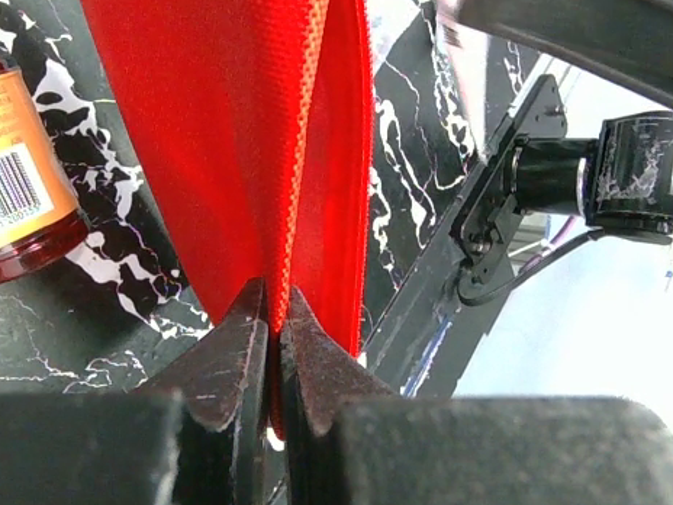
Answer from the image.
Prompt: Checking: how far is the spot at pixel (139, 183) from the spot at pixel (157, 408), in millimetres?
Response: 221 millimetres.

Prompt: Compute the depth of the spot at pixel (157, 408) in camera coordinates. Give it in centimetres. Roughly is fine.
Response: 3 centimetres.

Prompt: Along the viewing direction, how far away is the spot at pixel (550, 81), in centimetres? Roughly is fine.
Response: 52 centimetres.

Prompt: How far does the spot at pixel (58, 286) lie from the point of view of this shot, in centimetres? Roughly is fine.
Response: 22 centimetres.

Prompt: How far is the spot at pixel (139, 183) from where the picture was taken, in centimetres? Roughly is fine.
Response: 24 centimetres.

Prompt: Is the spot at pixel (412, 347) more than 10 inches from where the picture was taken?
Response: Yep.

